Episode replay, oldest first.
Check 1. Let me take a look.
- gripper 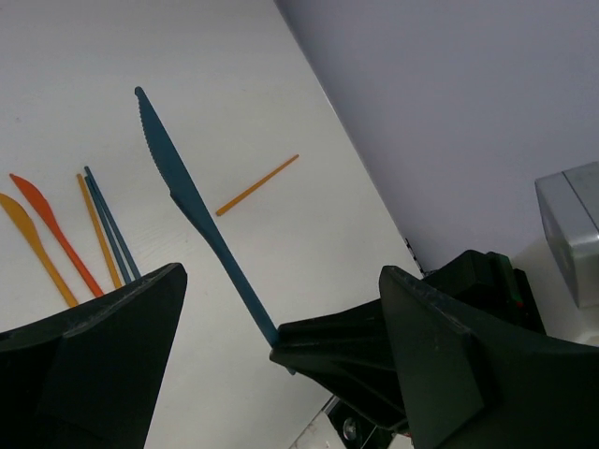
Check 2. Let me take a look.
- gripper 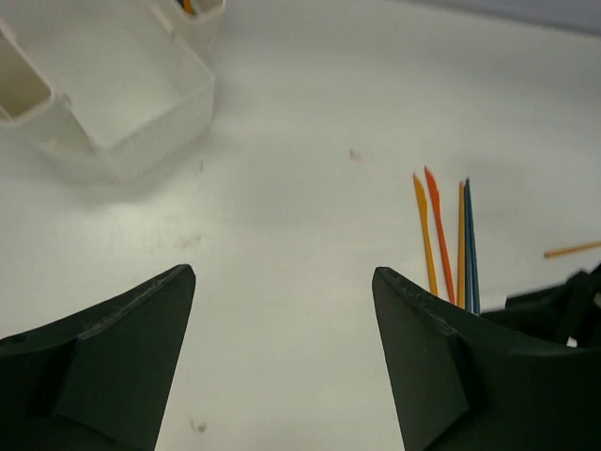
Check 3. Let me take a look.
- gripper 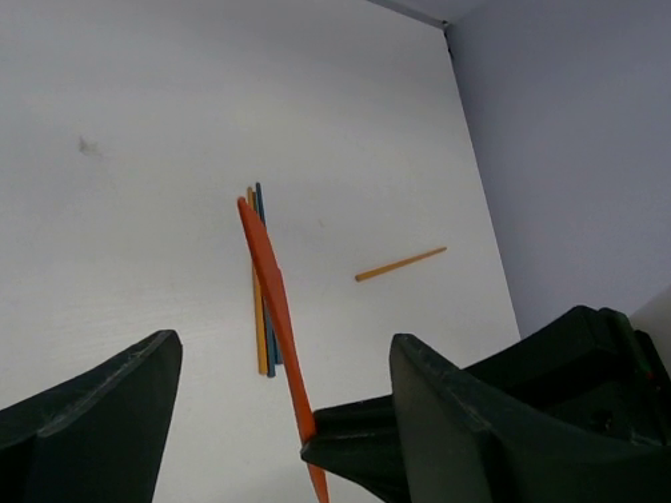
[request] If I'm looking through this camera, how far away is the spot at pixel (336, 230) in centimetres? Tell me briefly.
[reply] 60.2 centimeters, roughly.
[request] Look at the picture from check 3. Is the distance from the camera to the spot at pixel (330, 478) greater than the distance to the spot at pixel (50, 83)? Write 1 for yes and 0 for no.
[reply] 1
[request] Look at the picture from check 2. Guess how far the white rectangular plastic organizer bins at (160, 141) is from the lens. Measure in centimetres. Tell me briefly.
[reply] Estimated at 35.9 centimeters.
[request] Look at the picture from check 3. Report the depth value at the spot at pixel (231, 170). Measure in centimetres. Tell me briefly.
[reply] 52.2 centimeters.
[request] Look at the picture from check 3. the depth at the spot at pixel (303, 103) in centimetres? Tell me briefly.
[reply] 61.9 centimeters, roughly.
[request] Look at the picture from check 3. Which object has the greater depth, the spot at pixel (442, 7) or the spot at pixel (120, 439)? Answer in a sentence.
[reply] The spot at pixel (442, 7) is deeper.
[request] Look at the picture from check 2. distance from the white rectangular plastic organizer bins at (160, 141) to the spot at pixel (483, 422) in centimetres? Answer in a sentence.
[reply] I'd say 35.9 centimeters.
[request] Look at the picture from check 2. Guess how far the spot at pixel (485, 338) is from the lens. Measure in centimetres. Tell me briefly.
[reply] Approximately 7.4 centimeters.
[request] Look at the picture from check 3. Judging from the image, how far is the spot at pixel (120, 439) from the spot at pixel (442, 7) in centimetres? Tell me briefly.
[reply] About 91.8 centimeters apart.
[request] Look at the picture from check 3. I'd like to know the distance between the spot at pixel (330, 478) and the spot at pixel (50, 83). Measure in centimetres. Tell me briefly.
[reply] Straight line: 43.8 centimeters.
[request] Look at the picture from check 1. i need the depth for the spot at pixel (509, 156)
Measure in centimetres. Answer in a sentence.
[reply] I'd estimate 58.1 centimeters.
